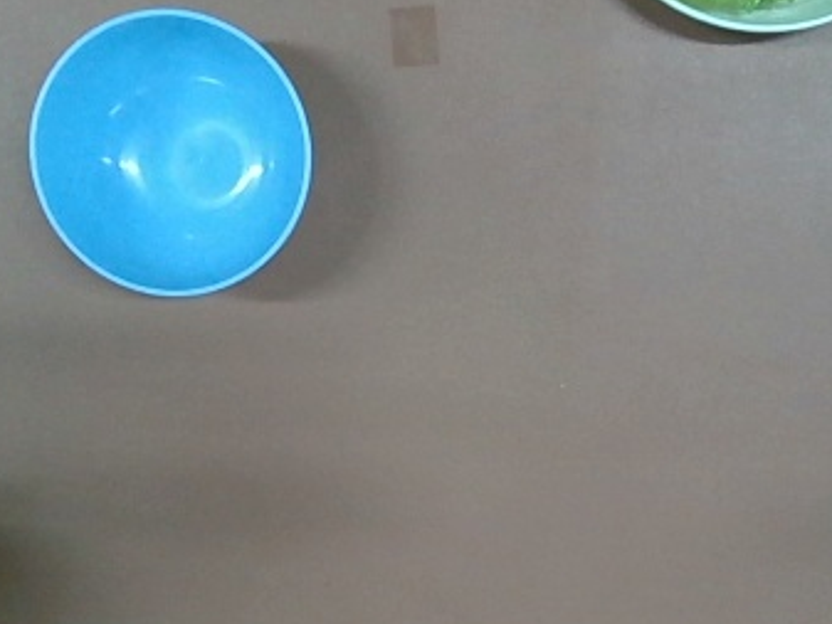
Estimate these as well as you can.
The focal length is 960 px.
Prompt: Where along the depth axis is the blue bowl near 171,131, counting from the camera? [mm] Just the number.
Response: 498

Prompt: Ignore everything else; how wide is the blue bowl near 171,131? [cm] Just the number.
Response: 13.2

